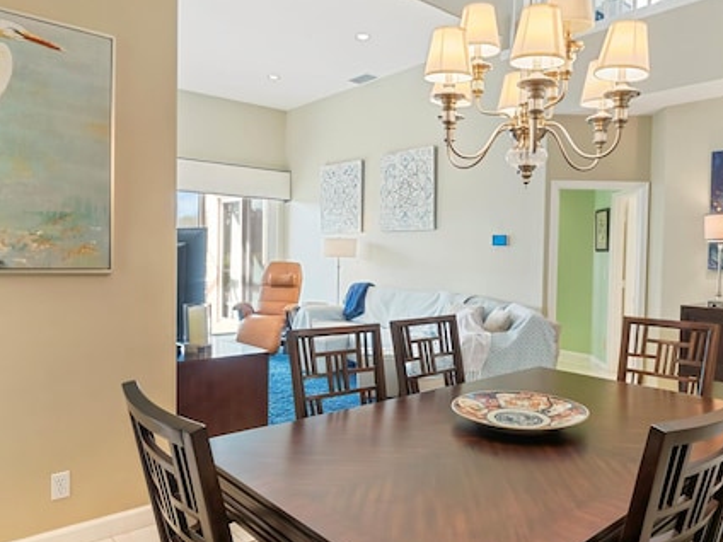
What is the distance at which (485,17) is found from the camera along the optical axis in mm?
2174

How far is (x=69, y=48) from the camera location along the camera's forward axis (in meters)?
2.47

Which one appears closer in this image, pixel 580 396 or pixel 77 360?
pixel 580 396

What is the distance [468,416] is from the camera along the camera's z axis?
5.78 ft

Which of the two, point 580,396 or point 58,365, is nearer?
point 580,396

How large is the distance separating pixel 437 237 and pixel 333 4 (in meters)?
2.62

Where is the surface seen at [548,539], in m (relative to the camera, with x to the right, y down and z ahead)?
(0.37, 0.53, 1.11)

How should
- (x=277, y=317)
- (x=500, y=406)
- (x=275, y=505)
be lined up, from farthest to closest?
1. (x=277, y=317)
2. (x=500, y=406)
3. (x=275, y=505)

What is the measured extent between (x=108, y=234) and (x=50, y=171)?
0.35 m

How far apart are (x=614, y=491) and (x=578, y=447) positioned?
28cm

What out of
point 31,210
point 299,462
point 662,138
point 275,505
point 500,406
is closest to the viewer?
point 275,505

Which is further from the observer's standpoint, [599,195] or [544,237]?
[599,195]

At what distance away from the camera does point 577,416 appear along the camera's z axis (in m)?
1.75

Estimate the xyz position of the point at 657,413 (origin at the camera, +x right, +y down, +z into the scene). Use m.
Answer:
(1.02, 0.49, 1.90)

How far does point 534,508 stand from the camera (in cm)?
124

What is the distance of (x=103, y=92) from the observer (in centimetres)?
257

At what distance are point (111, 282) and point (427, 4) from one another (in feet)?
11.0

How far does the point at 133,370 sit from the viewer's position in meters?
2.75

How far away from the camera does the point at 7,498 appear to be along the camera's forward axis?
8.11 feet

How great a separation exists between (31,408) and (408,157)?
4.63 metres

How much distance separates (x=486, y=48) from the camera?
7.29ft

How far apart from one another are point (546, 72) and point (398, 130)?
168 inches

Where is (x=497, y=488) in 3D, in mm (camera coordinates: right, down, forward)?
(325, 513, 1345)
